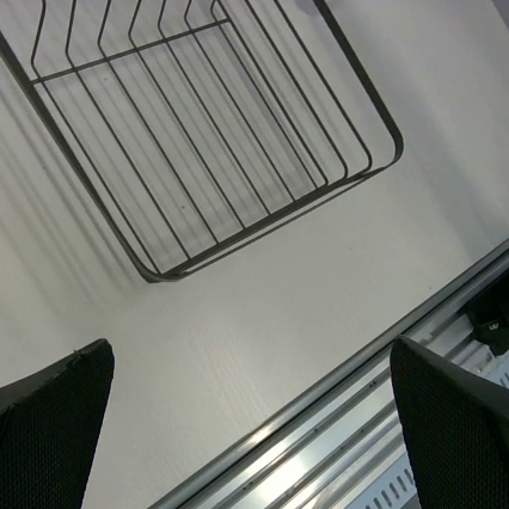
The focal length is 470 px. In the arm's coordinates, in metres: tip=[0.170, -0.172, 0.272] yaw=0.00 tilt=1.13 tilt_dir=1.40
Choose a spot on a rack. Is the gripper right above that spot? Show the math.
Rack: at (210, 120)
Spot straight below the gripper: (141, 377)
Offset right in the picture ≈ 0.053 m
Offset up in the picture ≈ 0.245 m
Picture right, in the arm's axes = (cos(yaw), sin(yaw)) = (cos(0.00), sin(0.00)) = (1.000, 0.000)
Picture up, in the arm's axes = (-sin(yaw), cos(yaw)) = (0.000, 1.000)
Move = offset right · picture right + offset up · picture up = 0.053 · (1.000, 0.000) + 0.245 · (0.000, 1.000) = (0.053, 0.245) m
Goal = tip + move = (0.170, -0.172) + (0.053, 0.245) = (0.223, 0.073) m
Length of the move = √(0.053² + 0.245²) = 0.251 m
Lined up (within 0.02 m)? 0.251 ≥ 0.02, so no
